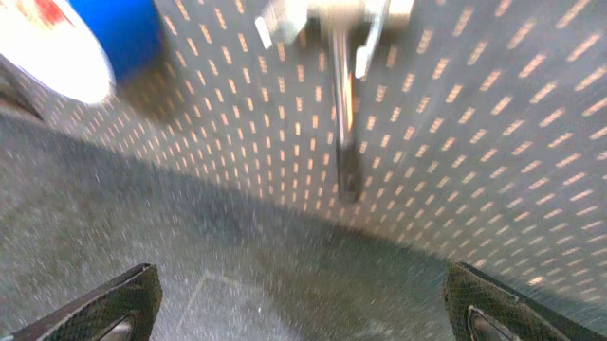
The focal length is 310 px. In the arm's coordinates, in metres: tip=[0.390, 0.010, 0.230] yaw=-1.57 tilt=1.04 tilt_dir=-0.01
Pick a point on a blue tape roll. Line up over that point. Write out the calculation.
Blue tape roll: at (127, 34)
Going straight down, the gripper lands at: (298, 329)
Error right in the picture ≈ -0.106 m
Error up in the picture ≈ 0.137 m
Picture right, in the arm's axes = (cos(yaw), sin(yaw)) = (cos(-1.57), sin(-1.57)) = (0.001, -1.000)
Picture up, in the arm's axes = (-sin(yaw), cos(yaw)) = (1.000, 0.001)
Move = error right · picture right + error up · picture up = -0.106 · (0.001, -1.000) + 0.137 · (1.000, 0.001) = (0.137, 0.106) m
Target = tip + move = (0.390, 0.010) + (0.137, 0.106) = (0.527, 0.116) m
Distance to move = √(0.137² + 0.106²) = 0.173 m
Lined up before moving (within 0.02 m)? 0.173 ≥ 0.02, so no
